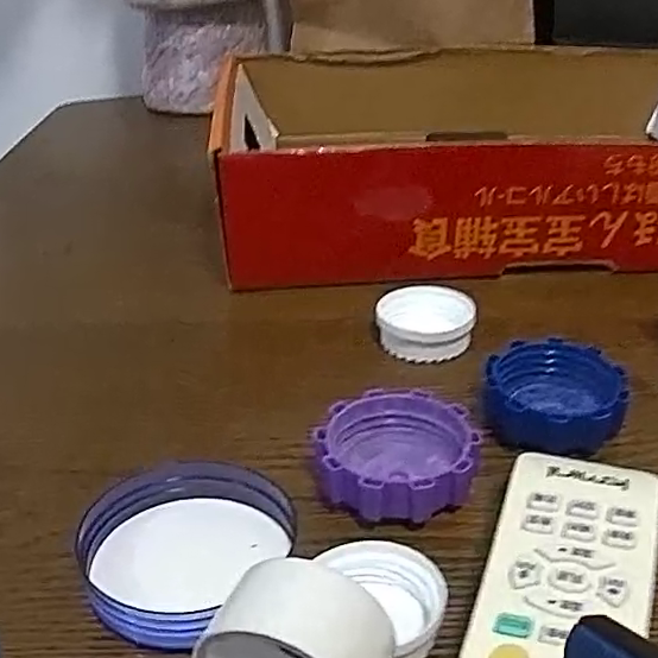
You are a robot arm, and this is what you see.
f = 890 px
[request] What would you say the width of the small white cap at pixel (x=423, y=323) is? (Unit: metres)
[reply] 0.04 m
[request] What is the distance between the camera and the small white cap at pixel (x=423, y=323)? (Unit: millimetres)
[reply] 351 mm
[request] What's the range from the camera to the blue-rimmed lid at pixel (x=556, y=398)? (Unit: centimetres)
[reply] 31 cm
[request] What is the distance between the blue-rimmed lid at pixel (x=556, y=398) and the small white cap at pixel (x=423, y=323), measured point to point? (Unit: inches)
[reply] 3 in
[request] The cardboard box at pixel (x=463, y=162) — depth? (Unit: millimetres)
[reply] 376 mm
